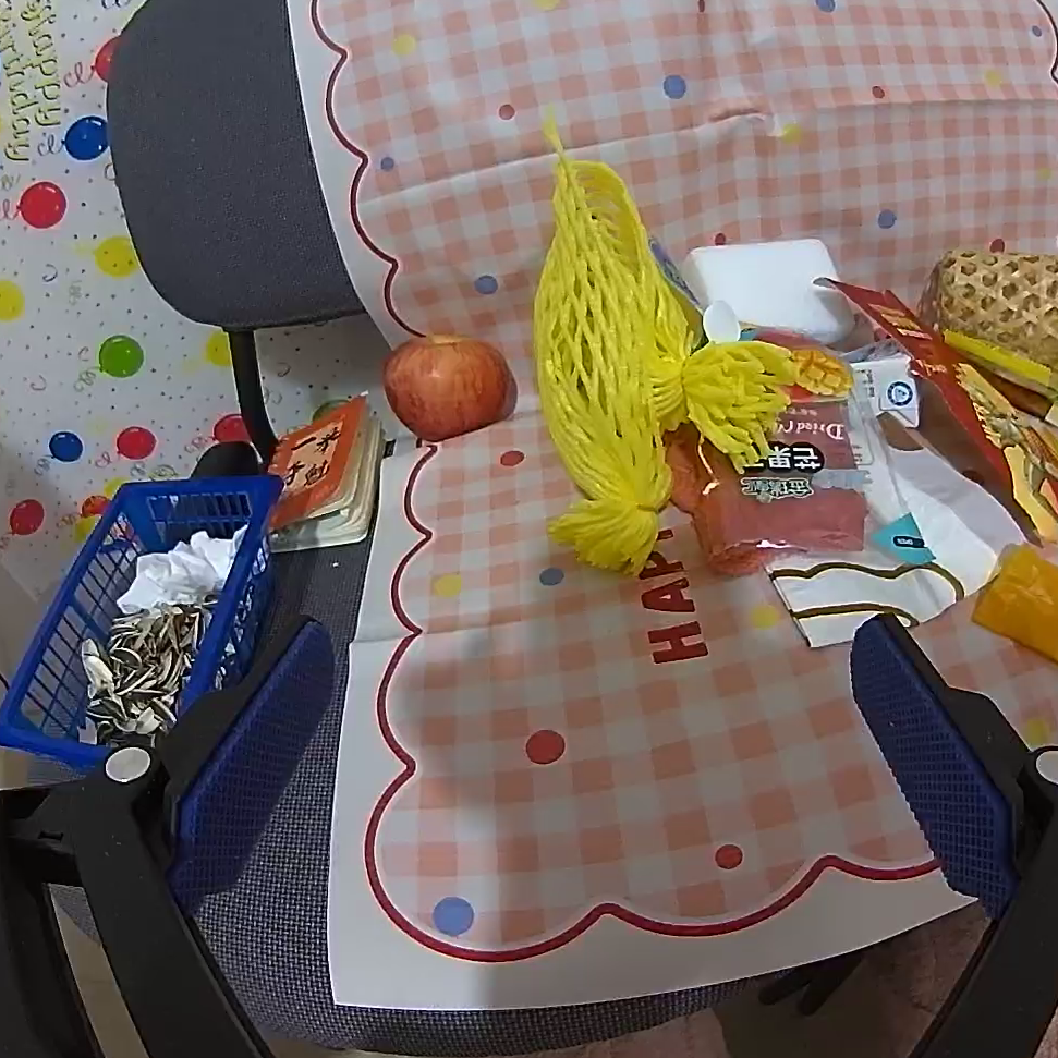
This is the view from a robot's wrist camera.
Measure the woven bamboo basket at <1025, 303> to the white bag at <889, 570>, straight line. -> 254 mm.
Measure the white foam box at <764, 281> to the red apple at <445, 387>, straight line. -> 207 mm.
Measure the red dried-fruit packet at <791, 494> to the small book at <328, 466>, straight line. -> 252 mm.
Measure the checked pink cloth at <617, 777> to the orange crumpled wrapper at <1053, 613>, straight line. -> 196 mm.
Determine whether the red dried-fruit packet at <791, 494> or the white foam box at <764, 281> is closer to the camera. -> The red dried-fruit packet.
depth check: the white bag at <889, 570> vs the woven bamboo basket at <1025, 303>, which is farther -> The woven bamboo basket.
